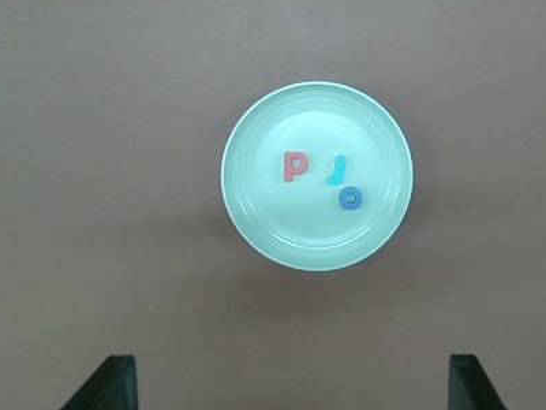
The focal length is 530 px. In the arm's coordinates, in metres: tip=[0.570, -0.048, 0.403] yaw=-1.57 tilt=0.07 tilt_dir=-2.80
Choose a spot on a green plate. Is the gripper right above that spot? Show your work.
Green plate: pixel (315, 170)
Where the gripper would land: (309, 167)
Offset right in the picture ~ 0.007 m
Offset up in the picture ~ -0.003 m
Picture right, in the arm's axes = (cos(yaw), sin(yaw)) = (cos(-1.57), sin(-1.57)) = (0.001, -1.000)
Picture up, in the arm's axes = (-sin(yaw), cos(yaw)) = (1.000, 0.001)
Move = offset right * picture right + offset up * picture up = 0.007 * (0.001, -1.000) + (-0.003) * (1.000, 0.001) = (-0.003, -0.007) m
Target = tip + move = (0.570, -0.048) + (-0.003, -0.007) = (0.567, -0.055) m
Length of the move = sqrt((-0.003)**2 + (-0.007)**2) = 0.008 m
Lined up (within 0.02 m)? 0.008 < 0.02, so yes
